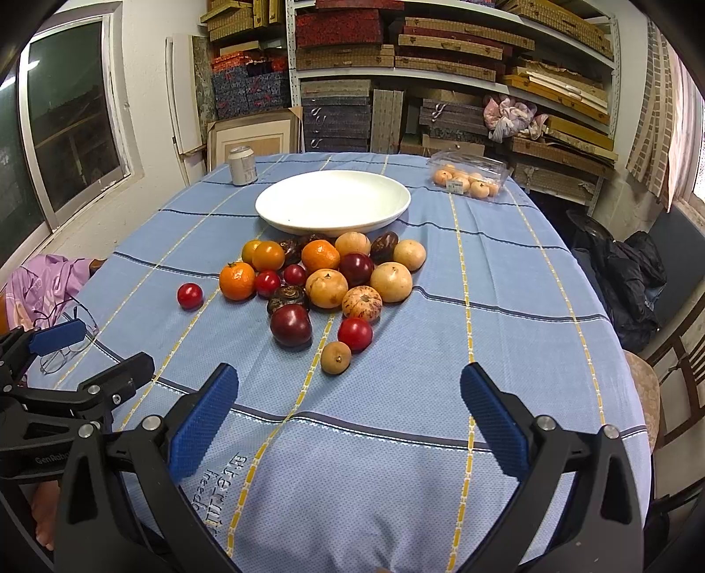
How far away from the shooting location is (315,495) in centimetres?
15.3

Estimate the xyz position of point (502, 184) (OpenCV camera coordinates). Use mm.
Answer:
(314, -216, 457)

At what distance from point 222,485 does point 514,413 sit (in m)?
0.20

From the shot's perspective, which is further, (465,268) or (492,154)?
(492,154)

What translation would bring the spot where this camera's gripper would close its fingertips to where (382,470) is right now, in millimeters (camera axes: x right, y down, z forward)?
(24, 98, 39)

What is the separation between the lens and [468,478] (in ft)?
0.51

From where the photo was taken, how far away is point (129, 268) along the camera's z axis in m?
0.36

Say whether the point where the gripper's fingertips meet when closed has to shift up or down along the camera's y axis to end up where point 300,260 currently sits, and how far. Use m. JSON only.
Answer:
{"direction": "up", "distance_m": 0.075}

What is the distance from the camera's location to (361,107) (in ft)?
4.07

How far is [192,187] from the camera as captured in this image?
59.3 centimetres

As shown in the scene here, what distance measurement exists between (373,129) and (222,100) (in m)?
1.04

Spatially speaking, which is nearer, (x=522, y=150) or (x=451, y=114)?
(x=522, y=150)

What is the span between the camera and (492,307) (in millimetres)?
287

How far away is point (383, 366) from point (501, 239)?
12.24 inches

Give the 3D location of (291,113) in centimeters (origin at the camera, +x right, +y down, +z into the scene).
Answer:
(-31.3, -98.1, 124.6)

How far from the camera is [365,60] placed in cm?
101.3

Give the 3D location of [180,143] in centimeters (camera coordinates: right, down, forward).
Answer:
(-102.7, -89.9, 124.4)

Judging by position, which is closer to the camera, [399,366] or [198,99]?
[399,366]

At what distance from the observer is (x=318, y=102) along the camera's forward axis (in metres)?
1.26

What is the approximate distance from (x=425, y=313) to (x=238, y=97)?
5.921ft

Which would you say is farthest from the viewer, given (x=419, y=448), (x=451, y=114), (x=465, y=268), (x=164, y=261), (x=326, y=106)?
(x=326, y=106)

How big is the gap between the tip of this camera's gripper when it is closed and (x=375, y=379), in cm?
10.6

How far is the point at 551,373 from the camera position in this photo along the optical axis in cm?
21.4

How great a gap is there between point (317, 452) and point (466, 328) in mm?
194

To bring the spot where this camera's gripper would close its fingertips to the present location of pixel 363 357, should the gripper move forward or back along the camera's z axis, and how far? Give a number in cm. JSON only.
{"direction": "forward", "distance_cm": 10.4}

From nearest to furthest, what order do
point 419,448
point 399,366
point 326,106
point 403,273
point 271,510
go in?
point 271,510 → point 419,448 → point 399,366 → point 403,273 → point 326,106

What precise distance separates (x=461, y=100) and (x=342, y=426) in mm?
1586
